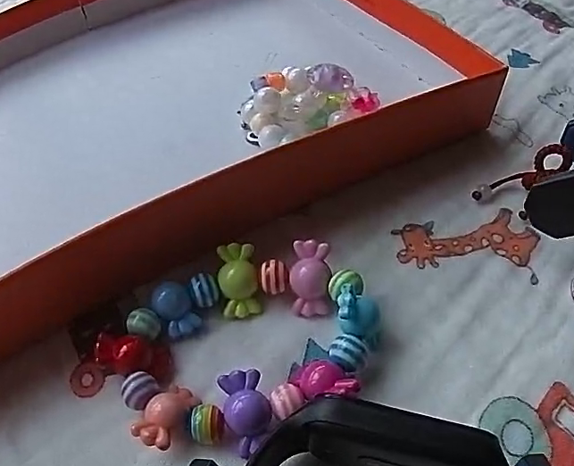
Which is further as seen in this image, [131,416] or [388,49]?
[388,49]

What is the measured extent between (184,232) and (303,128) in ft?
0.21

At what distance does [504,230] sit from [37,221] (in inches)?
6.36

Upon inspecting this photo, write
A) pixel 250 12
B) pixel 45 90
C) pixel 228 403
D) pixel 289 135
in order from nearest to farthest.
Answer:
1. pixel 228 403
2. pixel 289 135
3. pixel 45 90
4. pixel 250 12

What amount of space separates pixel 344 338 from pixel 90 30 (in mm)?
234

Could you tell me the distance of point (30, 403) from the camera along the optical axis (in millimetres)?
138

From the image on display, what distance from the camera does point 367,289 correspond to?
0.16 metres

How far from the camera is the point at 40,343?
0.15m

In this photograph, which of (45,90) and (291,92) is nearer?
(291,92)

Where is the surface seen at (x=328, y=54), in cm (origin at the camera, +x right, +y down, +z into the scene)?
(1.7, -8.3, 24.5)

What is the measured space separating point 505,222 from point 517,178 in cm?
2.1

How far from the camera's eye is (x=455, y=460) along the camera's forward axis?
10.0cm

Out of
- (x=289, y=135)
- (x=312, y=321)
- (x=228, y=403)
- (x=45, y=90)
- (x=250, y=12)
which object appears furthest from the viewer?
(x=250, y=12)

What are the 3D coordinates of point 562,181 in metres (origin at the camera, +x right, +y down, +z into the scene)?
(0.077, -0.017, 0.141)

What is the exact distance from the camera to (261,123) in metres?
0.19

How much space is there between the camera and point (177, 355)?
0.479 ft

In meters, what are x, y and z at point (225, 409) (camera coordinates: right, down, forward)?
(-0.015, 0.042, 0.127)

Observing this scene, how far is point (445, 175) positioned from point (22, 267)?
14.0cm

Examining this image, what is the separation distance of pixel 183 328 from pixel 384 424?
0.217 feet

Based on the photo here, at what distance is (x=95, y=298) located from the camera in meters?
0.15

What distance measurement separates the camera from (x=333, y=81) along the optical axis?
194 millimetres

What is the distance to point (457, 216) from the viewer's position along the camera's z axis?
0.18 metres

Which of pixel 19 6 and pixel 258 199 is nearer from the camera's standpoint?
pixel 258 199
